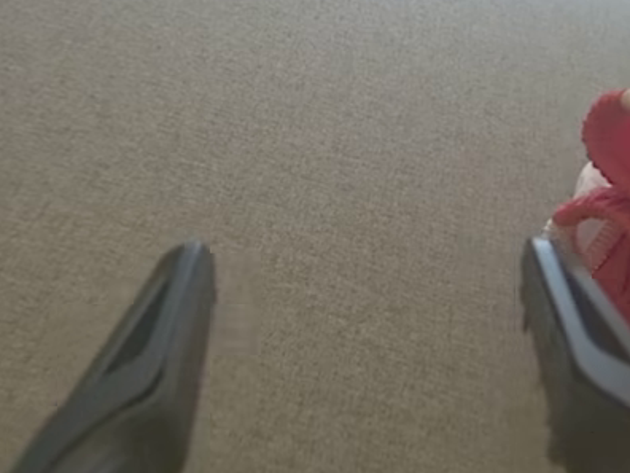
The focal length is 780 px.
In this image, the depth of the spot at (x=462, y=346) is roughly 218 millimeters.
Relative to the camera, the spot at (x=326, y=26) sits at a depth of 315 millimeters.
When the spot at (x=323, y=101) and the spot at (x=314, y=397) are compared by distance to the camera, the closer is the spot at (x=314, y=397).
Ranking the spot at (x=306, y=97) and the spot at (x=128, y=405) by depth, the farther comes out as the spot at (x=306, y=97).
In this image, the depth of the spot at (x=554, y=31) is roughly 365 millimeters.
